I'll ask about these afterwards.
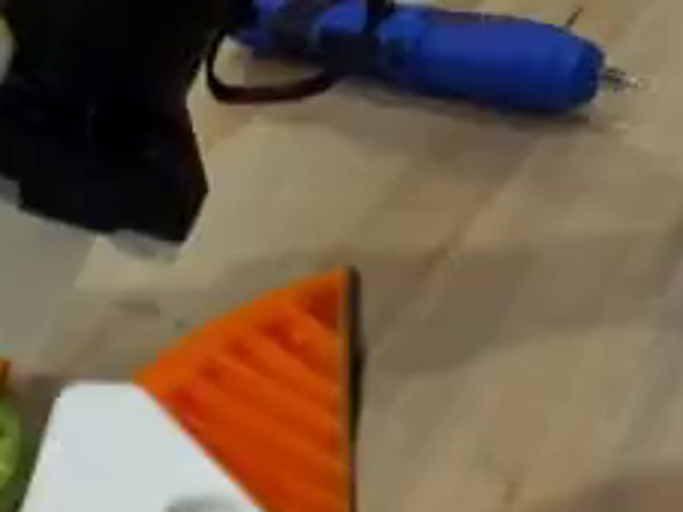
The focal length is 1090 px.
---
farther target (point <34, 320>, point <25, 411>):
Point <25, 411>
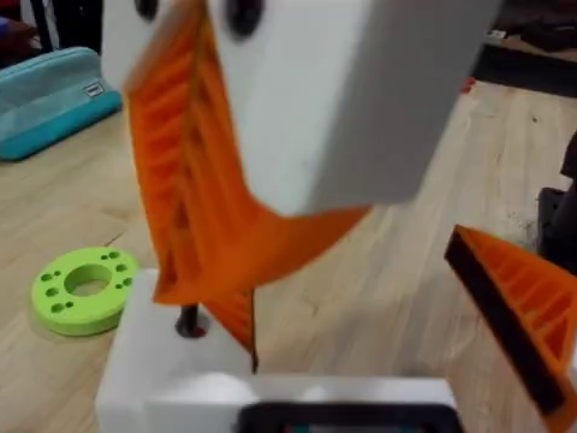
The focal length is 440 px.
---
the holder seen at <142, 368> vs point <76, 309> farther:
Point <76, 309>
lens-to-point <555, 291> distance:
109 mm
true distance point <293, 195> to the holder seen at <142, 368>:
71 mm
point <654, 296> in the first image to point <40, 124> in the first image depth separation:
185 mm
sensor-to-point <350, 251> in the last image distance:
443 mm
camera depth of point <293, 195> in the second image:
73 mm
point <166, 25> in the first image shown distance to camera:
280 mm
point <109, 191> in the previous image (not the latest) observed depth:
284 mm
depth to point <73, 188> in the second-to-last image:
281 mm
